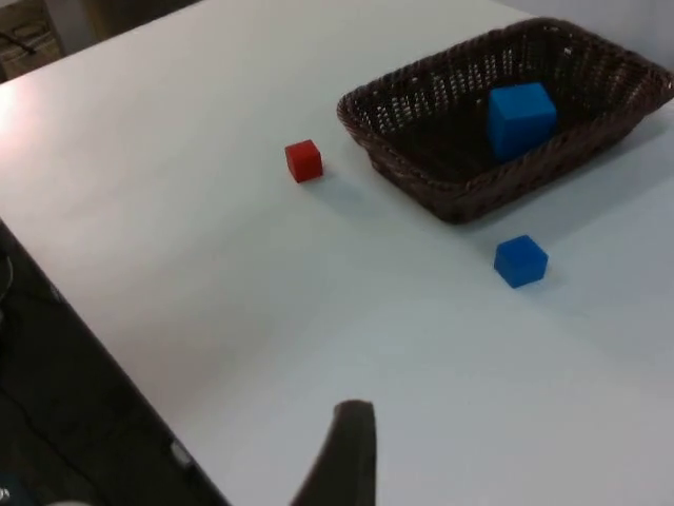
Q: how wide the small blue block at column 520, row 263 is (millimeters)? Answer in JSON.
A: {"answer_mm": 42}
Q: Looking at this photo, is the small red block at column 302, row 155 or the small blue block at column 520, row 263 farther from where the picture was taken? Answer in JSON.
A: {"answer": "small red block"}
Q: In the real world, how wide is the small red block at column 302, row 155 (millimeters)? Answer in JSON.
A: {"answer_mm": 33}
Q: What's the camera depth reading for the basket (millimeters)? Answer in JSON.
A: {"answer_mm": 682}
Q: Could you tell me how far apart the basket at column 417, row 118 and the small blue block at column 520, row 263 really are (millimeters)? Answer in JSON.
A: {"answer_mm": 235}
